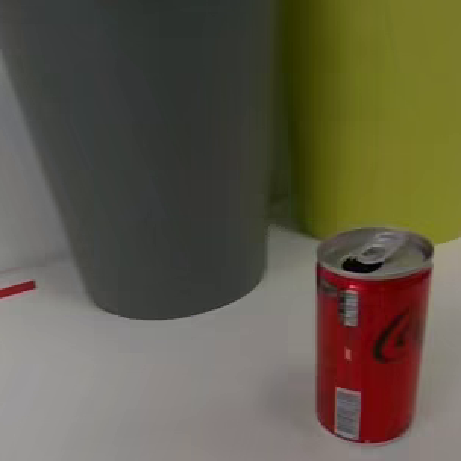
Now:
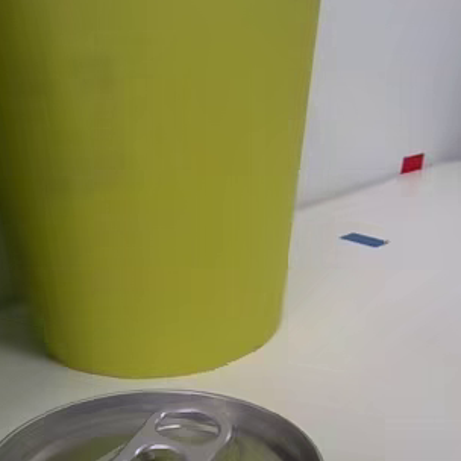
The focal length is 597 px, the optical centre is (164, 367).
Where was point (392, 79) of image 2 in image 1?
out of view
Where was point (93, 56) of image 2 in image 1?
[372, 44]
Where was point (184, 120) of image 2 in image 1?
[424, 81]
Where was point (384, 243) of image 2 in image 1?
out of view
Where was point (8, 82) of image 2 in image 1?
[316, 57]
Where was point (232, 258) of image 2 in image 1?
[445, 172]
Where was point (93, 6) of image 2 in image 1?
[377, 15]
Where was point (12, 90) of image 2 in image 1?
[318, 61]
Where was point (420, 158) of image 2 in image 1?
out of view
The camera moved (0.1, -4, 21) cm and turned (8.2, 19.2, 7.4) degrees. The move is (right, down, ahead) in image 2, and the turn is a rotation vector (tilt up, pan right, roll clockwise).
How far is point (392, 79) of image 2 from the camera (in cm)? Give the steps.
In image 1: out of view, so can't triangulate
Depth by eye ≈ 59.7 cm
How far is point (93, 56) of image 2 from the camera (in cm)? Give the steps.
In image 1: (372, 44)
Lens distortion: small
Corrected for the turn = (372, 44) rotated by (-8.2, -19.2, -7.4) degrees = (125, 150)
Shift in y = 150 − 56 = 94 px
Pixels from centre = 150 − 367 = -217 px
Depth = (focal length × move down − pixels from centre × move ahead) / shift = (597 × (-4) − (-217) × 21) / 94 = (-2388 − (-4557)) / 94 = 2169 / 94 = 23.1 cm
